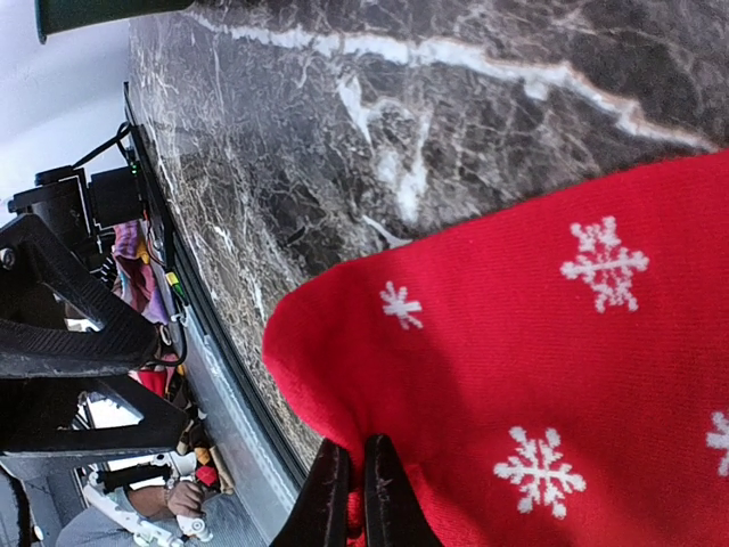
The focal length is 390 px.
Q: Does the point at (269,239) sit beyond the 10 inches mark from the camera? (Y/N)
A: N.
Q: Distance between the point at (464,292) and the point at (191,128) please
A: The distance is about 8.2 inches.
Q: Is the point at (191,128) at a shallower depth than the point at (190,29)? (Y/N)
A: N.
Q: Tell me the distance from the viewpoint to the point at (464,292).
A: The point at (464,292) sits about 3.0 inches away.
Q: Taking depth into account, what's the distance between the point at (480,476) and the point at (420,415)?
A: I'd say 0.8 inches.
